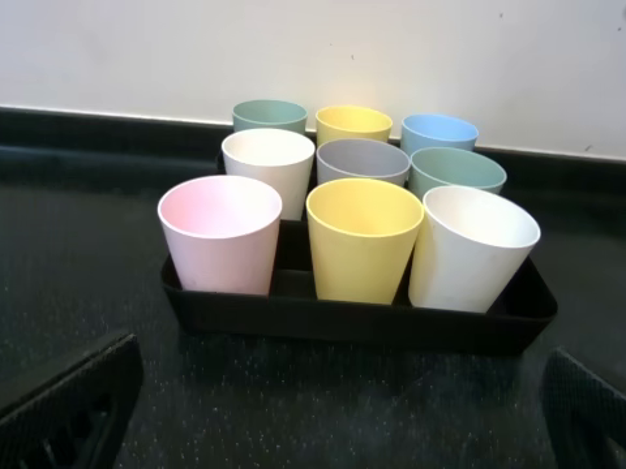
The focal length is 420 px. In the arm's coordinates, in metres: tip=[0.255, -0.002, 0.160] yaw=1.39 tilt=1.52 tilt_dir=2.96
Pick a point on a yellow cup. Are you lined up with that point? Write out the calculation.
Yellow cup: pixel (365, 240)
Where the gripper would land if lowered straight down: below the picture
Error right in the picture ~ 0.021 m
Error up in the picture ~ 0.152 m
Picture right, in the arm's axes = (cos(yaw), sin(yaw)) = (cos(1.39), sin(1.39)) = (0.180, 0.984)
Picture up, in the arm's axes = (-sin(yaw), cos(yaw)) = (-0.984, 0.180)
Move = error right * picture right + error up * picture up = 0.021 * (0.180, 0.984) + 0.152 * (-0.984, 0.180) = (-0.146, 0.048) m
New position = tip + move = (0.255, -0.002) + (-0.146, 0.048) = (0.109, 0.046) m
Distance to move = sqrt((-0.146)**2 + 0.048**2) = 0.154 m
Lined up (within 0.02 m)? 0.154 >= 0.02, so no
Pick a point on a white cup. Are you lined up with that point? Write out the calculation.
White cup: pixel (472, 245)
Where the gripper would land if lowered straight down: below the picture
Error right in the picture ~ 0.085 m
Error up in the picture ~ 0.154 m
Picture right, in the arm's axes = (cos(yaw), sin(yaw)) = (cos(1.39), sin(1.39)) = (0.180, 0.984)
Picture up, in the arm's axes = (-sin(yaw), cos(yaw)) = (-0.984, 0.180)
Move = error right * picture right + error up * picture up = 0.085 * (0.180, 0.984) + 0.154 * (-0.984, 0.180) = (-0.136, 0.111) m
New position = tip + move = (0.255, -0.002) + (-0.136, 0.111) = (0.119, 0.109) m
Distance to move = sqrt((-0.136)**2 + 0.111**2) = 0.176 m
Lined up (within 0.02 m)? 0.176 >= 0.02, so no
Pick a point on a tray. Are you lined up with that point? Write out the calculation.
Tray: pixel (355, 319)
Where the gripper would land if lowered straight down: below the picture
Error right in the picture ~ 0.023 m
Error up in the picture ~ 0.148 m
Picture right, in the arm's axes = (cos(yaw), sin(yaw)) = (cos(1.39), sin(1.39)) = (0.180, 0.984)
Picture up, in the arm's axes = (-sin(yaw), cos(yaw)) = (-0.984, 0.180)
Move = error right * picture right + error up * picture up = 0.023 * (0.180, 0.984) + 0.148 * (-0.984, 0.180) = (-0.141, 0.049) m
New position = tip + move = (0.255, -0.002) + (-0.141, 0.049) = (0.114, 0.047) m
Distance to move = sqrt((-0.141)**2 + 0.049**2) = 0.149 m
Lined up (within 0.02 m)? 0.149 >= 0.02, so no
